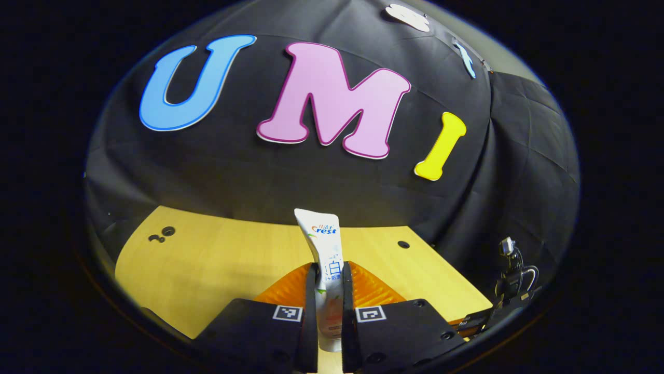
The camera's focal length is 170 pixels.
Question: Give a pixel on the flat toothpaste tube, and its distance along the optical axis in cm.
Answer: 325,254, 13 centimetres

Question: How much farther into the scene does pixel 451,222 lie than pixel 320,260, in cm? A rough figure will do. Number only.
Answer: 63

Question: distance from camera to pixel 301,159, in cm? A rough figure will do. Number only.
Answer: 41

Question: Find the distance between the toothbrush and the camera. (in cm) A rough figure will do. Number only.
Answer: Not visible.

